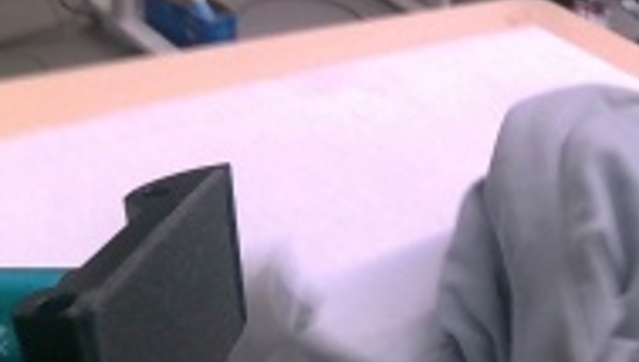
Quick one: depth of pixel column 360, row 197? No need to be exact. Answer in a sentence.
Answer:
The distance between the lens and pixel column 360, row 197 is 14 in.
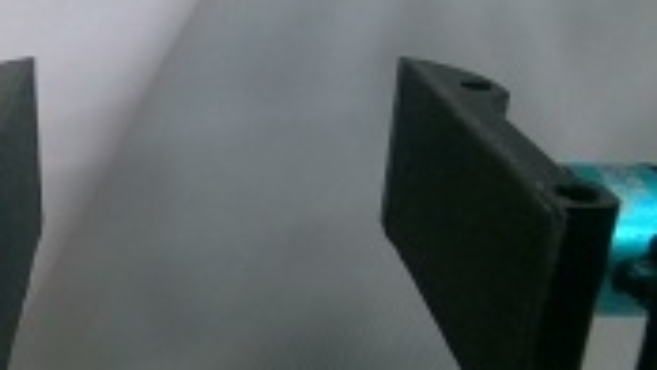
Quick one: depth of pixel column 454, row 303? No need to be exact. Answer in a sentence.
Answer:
The distance between the lens and pixel column 454, row 303 is 4 in.
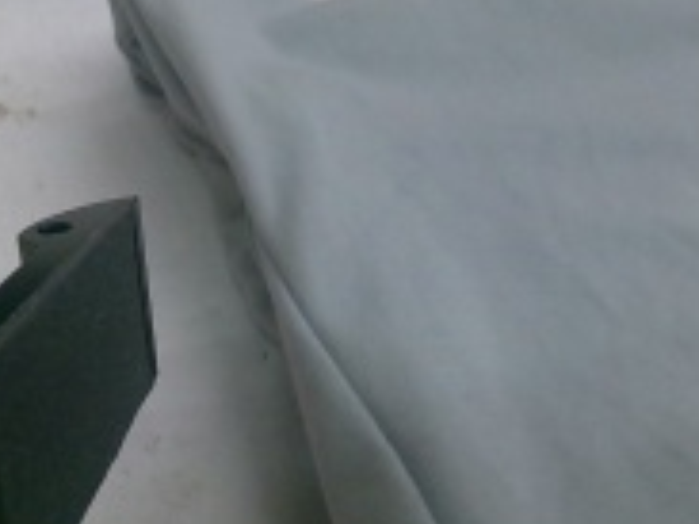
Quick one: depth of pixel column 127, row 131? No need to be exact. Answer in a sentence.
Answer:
The distance between the lens and pixel column 127, row 131 is 8 in.
